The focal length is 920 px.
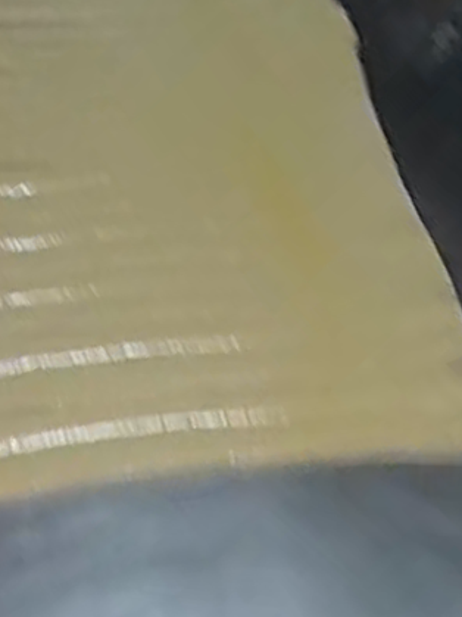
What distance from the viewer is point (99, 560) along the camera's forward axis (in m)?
0.54

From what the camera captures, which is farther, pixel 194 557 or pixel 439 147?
pixel 439 147

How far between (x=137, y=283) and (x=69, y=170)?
0.375ft

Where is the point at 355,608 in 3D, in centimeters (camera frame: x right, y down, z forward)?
(6.7, 16.4, 53.0)

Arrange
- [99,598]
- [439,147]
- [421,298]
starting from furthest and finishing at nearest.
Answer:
[439,147]
[421,298]
[99,598]

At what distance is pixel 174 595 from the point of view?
0.54m

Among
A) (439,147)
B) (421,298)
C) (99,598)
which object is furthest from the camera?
(439,147)

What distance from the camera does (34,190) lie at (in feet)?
2.16

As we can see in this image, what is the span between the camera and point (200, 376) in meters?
0.59

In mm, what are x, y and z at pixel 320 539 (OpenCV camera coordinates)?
(50, 131, 548)

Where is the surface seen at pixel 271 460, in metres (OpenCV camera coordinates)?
(0.024, 0.091, 0.574)

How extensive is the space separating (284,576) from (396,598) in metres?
0.06

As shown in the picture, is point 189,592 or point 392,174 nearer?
point 189,592

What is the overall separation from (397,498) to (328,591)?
68 mm

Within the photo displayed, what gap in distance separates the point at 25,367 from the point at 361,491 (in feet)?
0.71

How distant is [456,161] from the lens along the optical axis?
2.367ft

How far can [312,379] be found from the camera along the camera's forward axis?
60.6 cm

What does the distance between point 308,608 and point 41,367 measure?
212 millimetres

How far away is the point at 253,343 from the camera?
0.61 m

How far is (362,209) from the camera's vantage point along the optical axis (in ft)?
2.25

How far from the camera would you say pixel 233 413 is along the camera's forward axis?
585mm

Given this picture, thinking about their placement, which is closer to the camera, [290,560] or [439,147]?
[290,560]

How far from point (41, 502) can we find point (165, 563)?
80 millimetres
